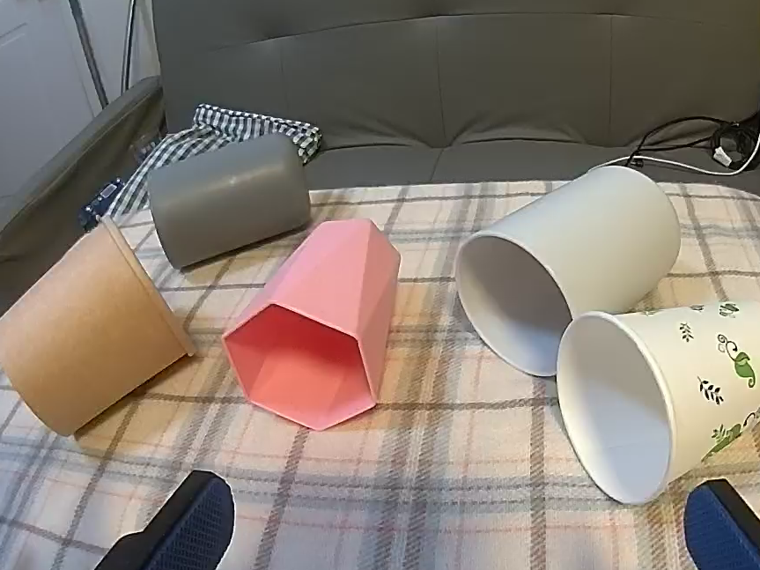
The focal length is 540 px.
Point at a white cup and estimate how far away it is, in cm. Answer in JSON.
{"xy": [601, 240], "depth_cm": 22.3}
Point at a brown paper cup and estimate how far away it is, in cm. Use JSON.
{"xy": [92, 331], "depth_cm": 20.7}
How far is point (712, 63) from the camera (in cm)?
78.0
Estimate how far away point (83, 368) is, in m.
0.207
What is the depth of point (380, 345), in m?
0.232
